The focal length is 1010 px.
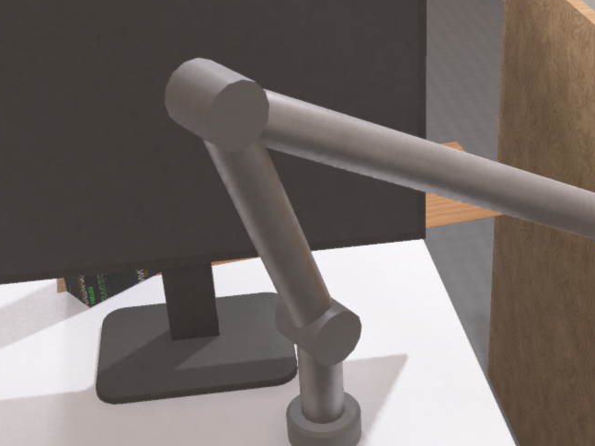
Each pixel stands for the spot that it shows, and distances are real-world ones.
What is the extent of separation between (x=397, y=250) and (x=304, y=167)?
30.1 cm

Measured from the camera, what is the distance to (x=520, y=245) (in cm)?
187.9

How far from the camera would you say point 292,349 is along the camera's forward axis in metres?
1.12

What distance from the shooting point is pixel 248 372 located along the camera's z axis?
1.09 meters

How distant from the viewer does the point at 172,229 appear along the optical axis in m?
1.07

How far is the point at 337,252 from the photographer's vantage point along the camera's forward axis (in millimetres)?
1310

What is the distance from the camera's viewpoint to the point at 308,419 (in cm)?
98.6

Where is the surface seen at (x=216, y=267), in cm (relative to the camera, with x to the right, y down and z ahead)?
(-10.4, 5.7, 129.8)

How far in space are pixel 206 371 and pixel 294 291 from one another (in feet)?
0.84

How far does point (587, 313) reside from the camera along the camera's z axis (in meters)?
1.57

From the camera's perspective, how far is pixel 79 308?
1.24 metres

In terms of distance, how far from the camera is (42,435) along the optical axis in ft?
3.42

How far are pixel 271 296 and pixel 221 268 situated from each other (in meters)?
0.11

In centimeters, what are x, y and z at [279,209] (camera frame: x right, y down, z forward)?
(-1.5, -1.1, 83.0)

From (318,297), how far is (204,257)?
22.5 cm

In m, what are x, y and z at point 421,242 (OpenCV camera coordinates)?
(0.162, 0.025, 1.319)

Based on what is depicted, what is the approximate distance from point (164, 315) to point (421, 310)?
304 mm

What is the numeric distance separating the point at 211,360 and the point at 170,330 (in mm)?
65
